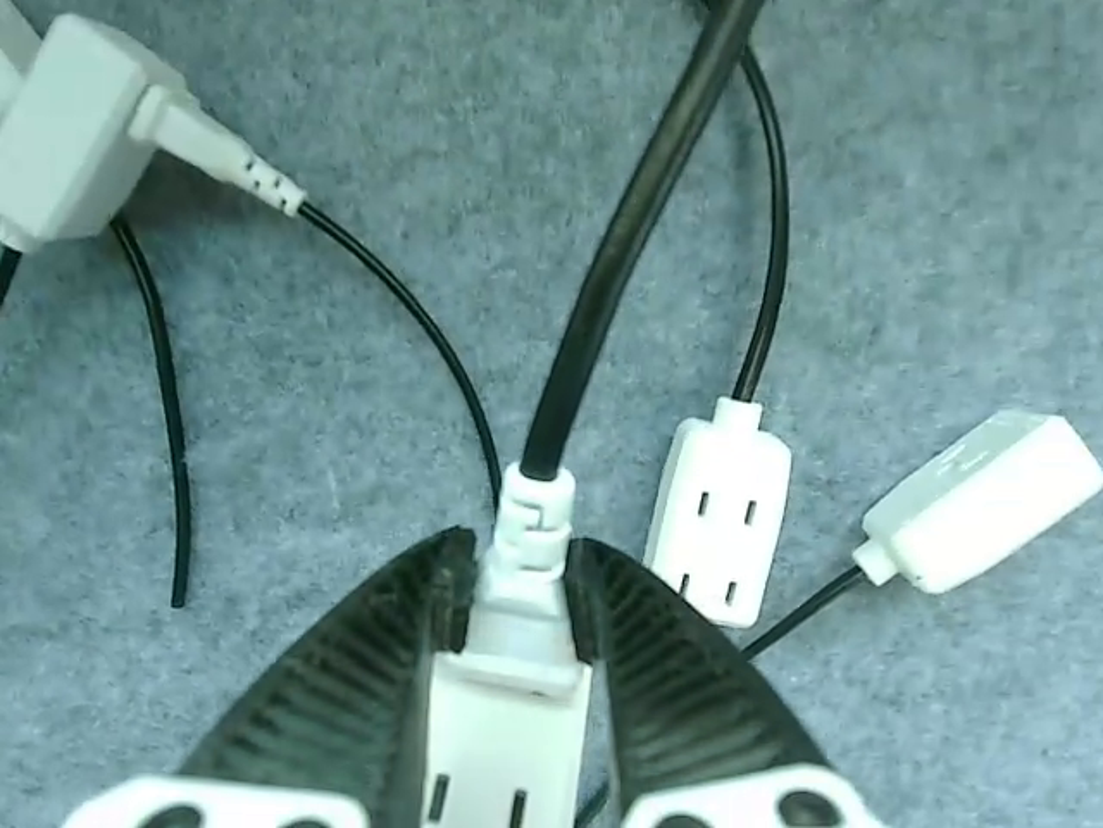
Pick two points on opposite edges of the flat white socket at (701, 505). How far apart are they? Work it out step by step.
Real size ~ 3.2 cm
Endpoints: (658, 496), (781, 524)
Size in pixels = sqrt((781 - 658)**2 + (524 - 496)**2) = 126 px
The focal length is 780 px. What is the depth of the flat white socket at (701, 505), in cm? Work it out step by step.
Depth = focal length * real size / size in pixels = 780 * 3.2 / 126 = 19.8 cm
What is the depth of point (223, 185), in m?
0.217
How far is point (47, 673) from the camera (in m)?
0.239
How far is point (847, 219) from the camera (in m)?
0.205
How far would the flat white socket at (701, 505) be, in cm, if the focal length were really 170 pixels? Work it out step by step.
Depth = focal length * real size / size in pixels = 170 * 3.2 / 126 = 4.3 cm
